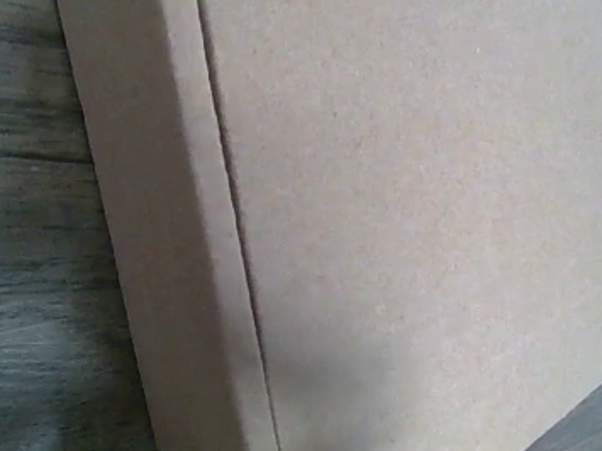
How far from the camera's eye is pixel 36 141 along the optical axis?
10.3 cm

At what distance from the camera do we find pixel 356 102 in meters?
0.11

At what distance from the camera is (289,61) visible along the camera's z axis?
0.10m

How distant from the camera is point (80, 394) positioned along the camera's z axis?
107 millimetres

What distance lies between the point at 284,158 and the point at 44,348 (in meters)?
0.05

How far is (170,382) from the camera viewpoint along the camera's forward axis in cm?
10.6

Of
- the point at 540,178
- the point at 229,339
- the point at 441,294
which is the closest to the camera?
the point at 229,339

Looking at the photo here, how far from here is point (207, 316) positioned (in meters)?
0.09

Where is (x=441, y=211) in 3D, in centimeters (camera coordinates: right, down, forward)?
(2.5, -0.2, 12.4)

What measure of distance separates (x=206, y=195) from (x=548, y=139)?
93 millimetres

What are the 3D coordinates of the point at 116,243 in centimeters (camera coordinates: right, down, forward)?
(-3.1, 0.3, 10.9)

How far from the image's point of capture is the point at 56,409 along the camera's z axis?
0.10 m

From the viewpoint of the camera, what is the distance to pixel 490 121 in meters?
0.14

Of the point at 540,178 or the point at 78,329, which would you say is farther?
the point at 540,178

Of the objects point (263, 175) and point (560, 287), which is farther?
point (560, 287)

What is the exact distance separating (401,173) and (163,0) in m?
0.05

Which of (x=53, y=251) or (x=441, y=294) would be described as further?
(x=441, y=294)

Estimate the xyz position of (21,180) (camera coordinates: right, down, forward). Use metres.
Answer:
(-0.043, -0.007, 0.101)

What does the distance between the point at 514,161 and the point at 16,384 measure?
0.10m

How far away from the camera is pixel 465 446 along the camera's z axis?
13.3cm

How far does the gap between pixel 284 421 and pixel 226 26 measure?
56 mm

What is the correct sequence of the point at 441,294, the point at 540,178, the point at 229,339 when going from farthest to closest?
the point at 540,178 → the point at 441,294 → the point at 229,339
